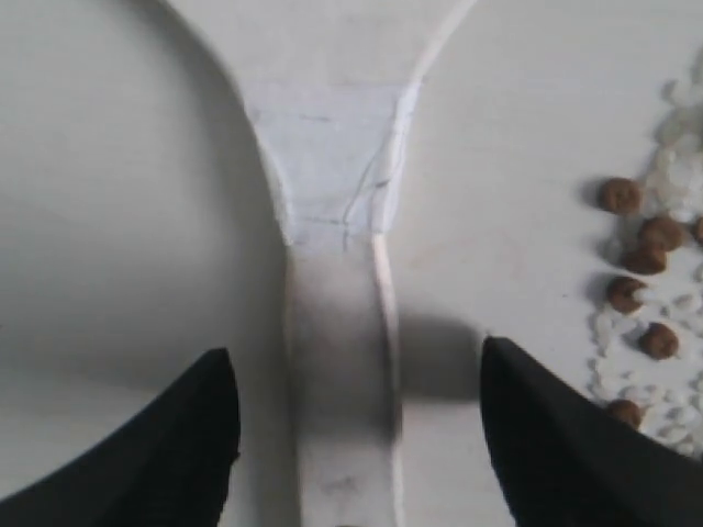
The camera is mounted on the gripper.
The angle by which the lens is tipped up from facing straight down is 18°.
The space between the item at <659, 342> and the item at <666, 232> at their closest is 1.7 cm.
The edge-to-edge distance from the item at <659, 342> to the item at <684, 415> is 1.5 cm.
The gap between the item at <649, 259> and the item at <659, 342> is 1.2 cm.
